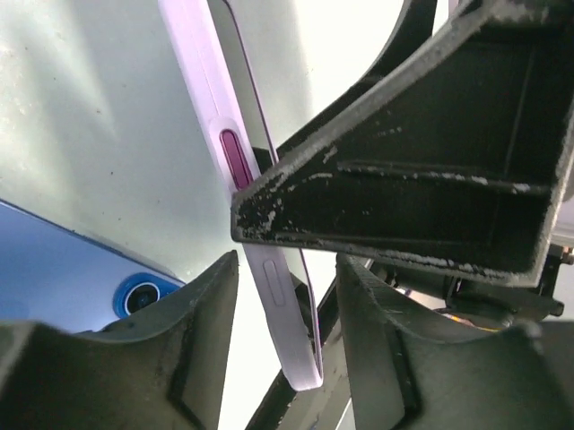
<question>what's the gap in depth from point x=372, y=121 to point x=227, y=405
Round it. Use a full sentence.</question>
<answer>The range offset of point x=227, y=405 beyond point x=372, y=121 is 13 centimeters.</answer>
<question>Say how far point x=296, y=20 is from point x=227, y=405. Round it. Use a full sentence.</question>
<answer>Taking depth into account, point x=296, y=20 and point x=227, y=405 are 24 centimeters apart.</answer>
<question>Point x=507, y=232 is how far from point x=372, y=281? Round it. Use a full sentence.</question>
<answer>Taking depth into account, point x=372, y=281 and point x=507, y=232 are 4 centimeters apart.</answer>
<question>Could you estimate how far point x=507, y=232 is from the camera? Round it. Use a full sentence.</question>
<answer>In camera coordinates, point x=507, y=232 has a depth of 9 centimeters.</answer>
<question>Estimate how far from the lens point x=512, y=288 is. Round it. Use a full sentence.</question>
<answer>The range from the camera to point x=512, y=288 is 30 centimeters.</answer>
<question>Camera distance of point x=296, y=20? Round it. Use a full sentence.</question>
<answer>The z-distance from the camera to point x=296, y=20 is 20 centimeters.</answer>
<question>Quick check: how far is point x=372, y=121 from point x=512, y=288? Round it. Use a full sentence.</question>
<answer>As the crow flies, point x=372, y=121 to point x=512, y=288 is 29 centimeters.</answer>
<question>Find the distance between point x=496, y=265 and the camera. Round it. Use a full sentence.</question>
<answer>The distance between the camera and point x=496, y=265 comes out to 9 centimeters.</answer>
